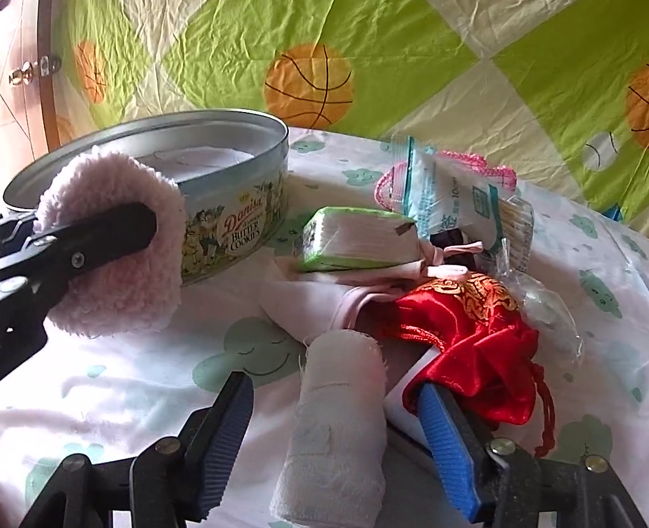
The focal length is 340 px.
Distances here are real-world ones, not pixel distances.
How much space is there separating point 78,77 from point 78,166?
83.8cm

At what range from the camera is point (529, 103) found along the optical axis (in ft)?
1.25

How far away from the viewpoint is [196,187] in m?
0.18

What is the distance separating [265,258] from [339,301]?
3.80 inches

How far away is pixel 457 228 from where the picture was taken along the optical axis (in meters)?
0.17

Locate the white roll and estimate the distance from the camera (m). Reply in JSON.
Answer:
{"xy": [337, 430], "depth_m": 0.102}

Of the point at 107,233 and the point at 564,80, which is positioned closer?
the point at 107,233

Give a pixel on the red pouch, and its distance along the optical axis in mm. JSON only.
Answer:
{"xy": [473, 347], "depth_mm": 105}

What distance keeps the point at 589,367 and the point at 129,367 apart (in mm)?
265

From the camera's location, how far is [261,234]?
241 mm

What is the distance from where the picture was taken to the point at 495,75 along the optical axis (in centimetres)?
37.4

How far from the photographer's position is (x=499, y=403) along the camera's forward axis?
9.9 cm

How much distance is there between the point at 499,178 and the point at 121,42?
0.73 meters

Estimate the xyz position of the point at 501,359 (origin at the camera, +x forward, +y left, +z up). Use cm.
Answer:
(10.1, -6.0, -3.1)

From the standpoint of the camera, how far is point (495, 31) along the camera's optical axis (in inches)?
12.96

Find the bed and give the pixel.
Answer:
[634,330]

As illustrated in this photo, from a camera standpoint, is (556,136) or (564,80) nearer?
(564,80)

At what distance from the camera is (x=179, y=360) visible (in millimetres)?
153

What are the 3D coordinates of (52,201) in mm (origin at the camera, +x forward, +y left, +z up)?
(91, 96, 24)

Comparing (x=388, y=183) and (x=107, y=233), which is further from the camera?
(x=388, y=183)
